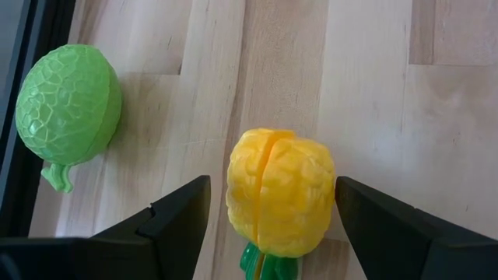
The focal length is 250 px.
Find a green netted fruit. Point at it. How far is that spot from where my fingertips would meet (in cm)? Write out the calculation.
Where the fingertips would meet: at (274, 186), depth ≈ 11.0 cm
Green netted fruit: at (69, 105), depth ≈ 12.7 cm
Forward = object depth − fingertip depth = 12.7 − 11.0 = 1.7 cm
Right of the fingertips ≈ -10.2 cm
Down from the fingertips ≈ -3.8 cm
Distance = √(forward² + right² + down²) = √(1.7² + (-10.2)² + (-3.8)²) = 11.0 cm
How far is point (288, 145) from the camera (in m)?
0.104
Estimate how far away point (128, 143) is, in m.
0.165
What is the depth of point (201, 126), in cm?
15.5
